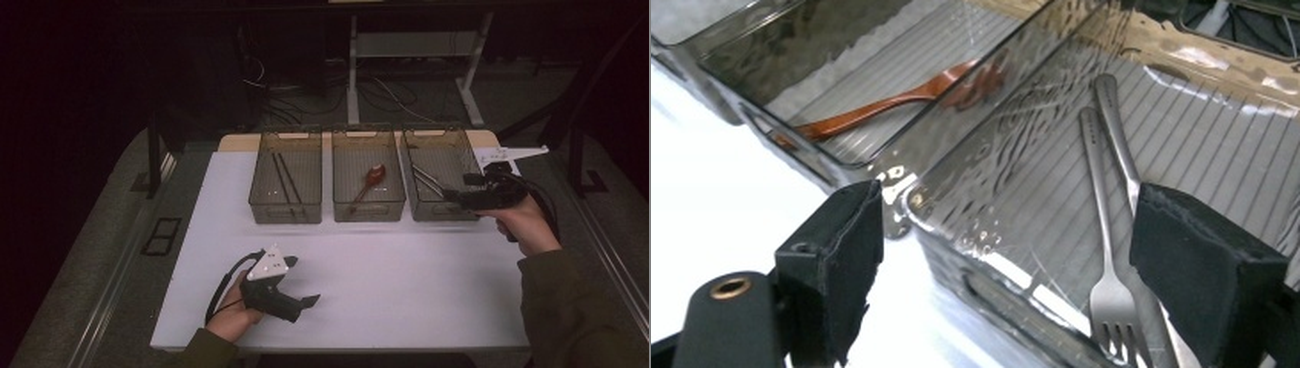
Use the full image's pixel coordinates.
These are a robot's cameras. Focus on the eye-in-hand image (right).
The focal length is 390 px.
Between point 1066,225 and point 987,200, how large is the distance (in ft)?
0.164

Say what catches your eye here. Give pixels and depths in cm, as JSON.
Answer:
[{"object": "fork", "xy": [1106, 230], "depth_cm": 23.0}]

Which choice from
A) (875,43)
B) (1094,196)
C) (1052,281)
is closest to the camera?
(1052,281)

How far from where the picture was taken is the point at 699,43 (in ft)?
0.821

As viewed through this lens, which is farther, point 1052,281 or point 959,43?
point 959,43

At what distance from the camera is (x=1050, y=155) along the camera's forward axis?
10.49 inches

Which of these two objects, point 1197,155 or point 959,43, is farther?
point 959,43

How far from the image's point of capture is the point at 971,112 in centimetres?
22.9

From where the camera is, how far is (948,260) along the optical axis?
171 mm

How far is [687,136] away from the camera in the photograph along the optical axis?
30.5 cm

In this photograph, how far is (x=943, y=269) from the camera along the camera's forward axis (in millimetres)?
187

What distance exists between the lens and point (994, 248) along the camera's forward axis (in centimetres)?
23.0

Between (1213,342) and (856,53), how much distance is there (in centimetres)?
33.2

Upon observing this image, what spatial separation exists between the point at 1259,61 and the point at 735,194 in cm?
37.9

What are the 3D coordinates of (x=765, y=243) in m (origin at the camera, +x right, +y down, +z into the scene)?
(-0.134, 0.038, 0.244)

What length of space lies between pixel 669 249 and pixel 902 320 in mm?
167

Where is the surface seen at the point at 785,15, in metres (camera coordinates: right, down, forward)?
(-0.145, -0.129, 0.287)

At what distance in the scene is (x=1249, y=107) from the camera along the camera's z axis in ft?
0.918
